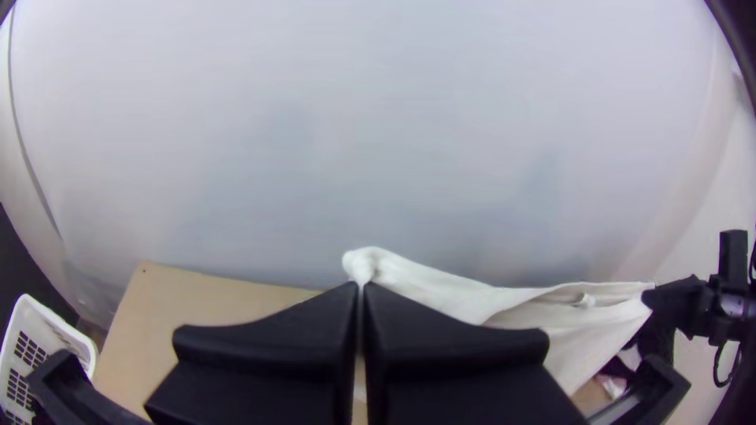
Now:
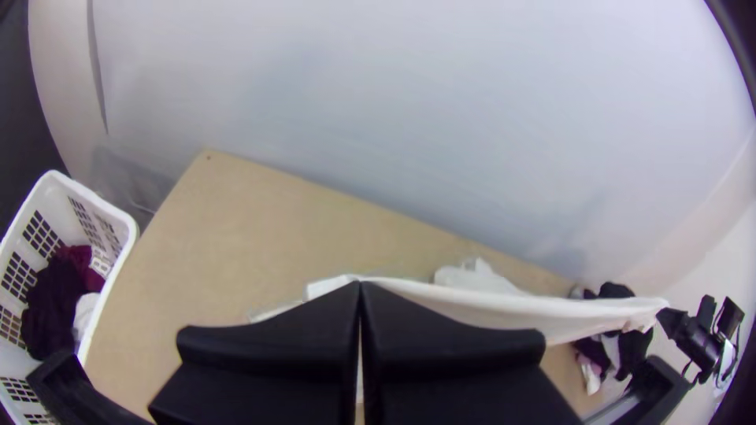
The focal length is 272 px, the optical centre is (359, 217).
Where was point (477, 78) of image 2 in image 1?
[364, 121]
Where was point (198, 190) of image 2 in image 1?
[138, 308]
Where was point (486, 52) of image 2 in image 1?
[362, 85]
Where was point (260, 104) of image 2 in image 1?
[165, 215]
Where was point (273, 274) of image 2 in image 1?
hidden
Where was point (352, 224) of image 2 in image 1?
hidden
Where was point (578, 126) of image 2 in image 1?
[521, 129]
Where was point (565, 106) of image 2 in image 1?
[495, 111]
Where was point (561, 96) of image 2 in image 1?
[485, 100]
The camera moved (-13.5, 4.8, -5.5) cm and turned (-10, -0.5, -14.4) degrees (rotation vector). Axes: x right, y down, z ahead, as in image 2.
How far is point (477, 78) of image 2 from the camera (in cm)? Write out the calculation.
Match in image 1: (364, 121)
Lens distortion: too large to triangulate
Estimated depth ≈ 34.6 cm
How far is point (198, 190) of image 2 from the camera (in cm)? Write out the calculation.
Match in image 1: (138, 308)
Lens distortion: too large to triangulate
Estimated depth ≈ 43.6 cm
